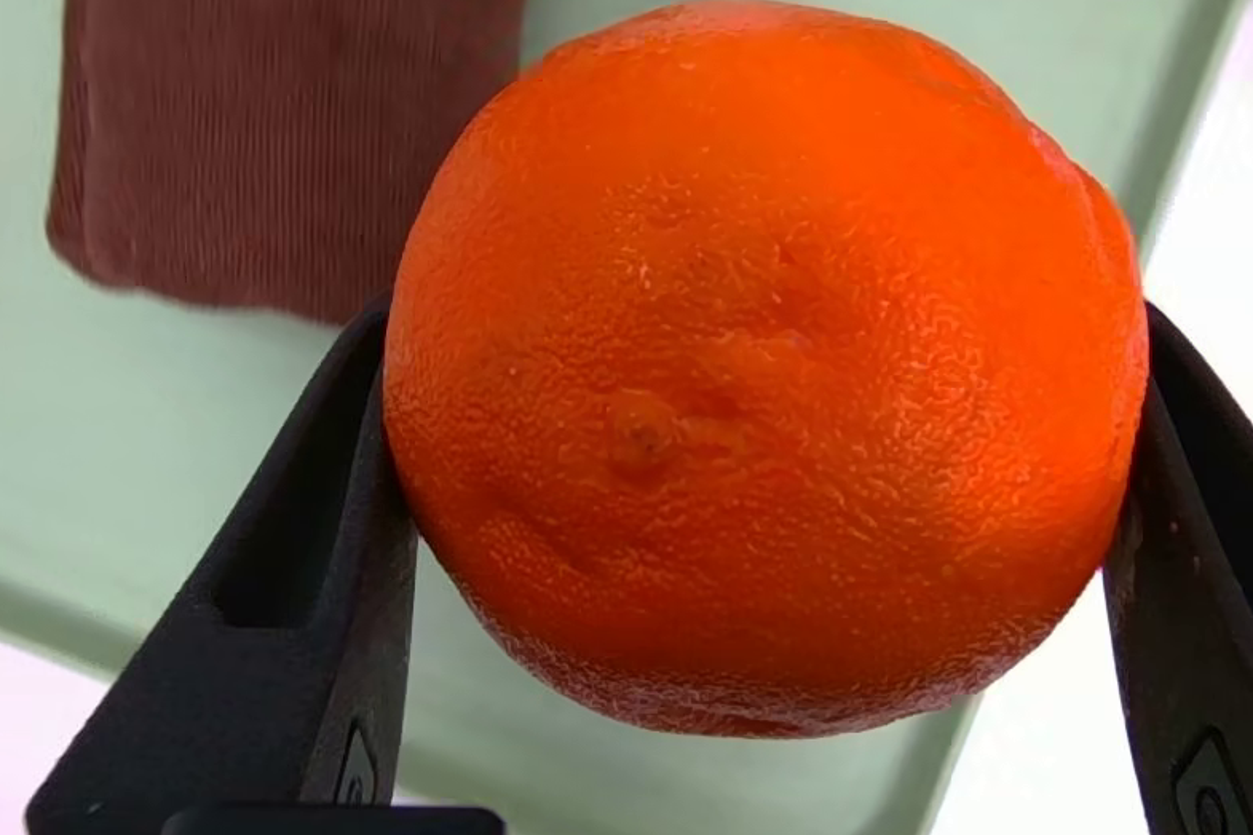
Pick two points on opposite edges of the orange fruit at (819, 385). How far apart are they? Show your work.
Real size ≈ 6.4 cm
Edges: (393, 303), (1130, 445)
Size in the image = √((1130 − 393)² + (445 − 303)²) = 751 px
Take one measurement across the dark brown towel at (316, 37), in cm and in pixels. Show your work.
Real size ≈ 8.7 cm
Edges: (66, 16), (516, 54)
Size in the image = √((516 − 66)² + (54 − 16)²) = 452 px
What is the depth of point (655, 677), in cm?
8.3
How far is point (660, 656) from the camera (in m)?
0.082
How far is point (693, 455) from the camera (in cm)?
7.7
